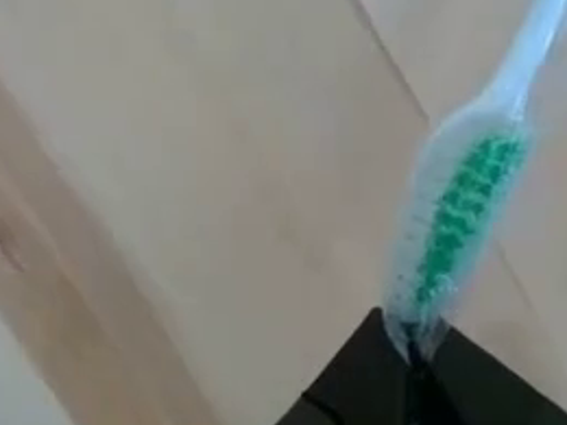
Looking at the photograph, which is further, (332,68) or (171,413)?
(171,413)

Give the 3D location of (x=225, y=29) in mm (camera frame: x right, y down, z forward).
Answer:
(-15, -49, 191)

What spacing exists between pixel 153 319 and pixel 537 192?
0.115 meters

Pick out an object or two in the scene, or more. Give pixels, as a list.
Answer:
- toothbrush (500,171)

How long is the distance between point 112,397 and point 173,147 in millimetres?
77

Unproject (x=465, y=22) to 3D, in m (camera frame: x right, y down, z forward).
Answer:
(0.049, -0.051, 0.186)

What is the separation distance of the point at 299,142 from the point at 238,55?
0.029 metres

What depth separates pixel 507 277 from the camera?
0.197 metres

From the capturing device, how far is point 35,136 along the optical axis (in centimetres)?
20.0

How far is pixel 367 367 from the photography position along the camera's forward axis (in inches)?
3.22

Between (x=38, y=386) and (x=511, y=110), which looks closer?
(x=511, y=110)

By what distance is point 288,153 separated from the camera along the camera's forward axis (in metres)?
0.196

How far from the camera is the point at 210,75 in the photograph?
19.4 cm

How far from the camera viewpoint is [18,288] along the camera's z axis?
20.8cm

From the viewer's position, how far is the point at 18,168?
20.2cm

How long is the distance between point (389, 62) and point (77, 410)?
135 millimetres

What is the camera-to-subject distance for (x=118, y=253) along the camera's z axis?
0.670 feet
